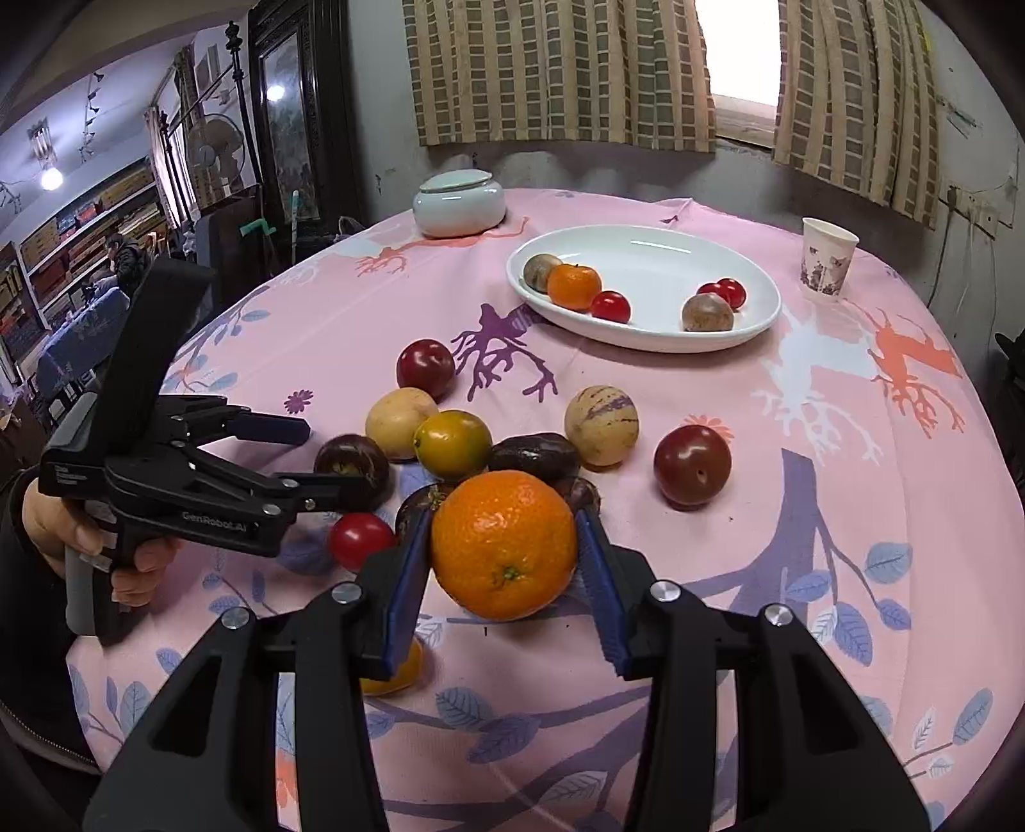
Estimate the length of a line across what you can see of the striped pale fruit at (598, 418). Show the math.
Actual size ≈ 4.2 cm
Endpoints: (582, 389), (623, 460)
Size in the image = √((623 - 582)² + (460 - 389)²) = 82 px
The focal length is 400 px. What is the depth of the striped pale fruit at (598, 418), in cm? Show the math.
Distance from the camera = focal length × actual size / size in the image = 400 × 4.2 / 82 = 20.5 cm
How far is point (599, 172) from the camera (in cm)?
95.4
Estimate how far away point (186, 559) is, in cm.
17.4
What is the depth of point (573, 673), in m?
0.133
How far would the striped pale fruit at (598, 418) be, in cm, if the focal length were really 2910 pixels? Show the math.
Distance from the camera = focal length × actual size / size in the image = 2910 × 4.2 / 82 = 149.0 cm
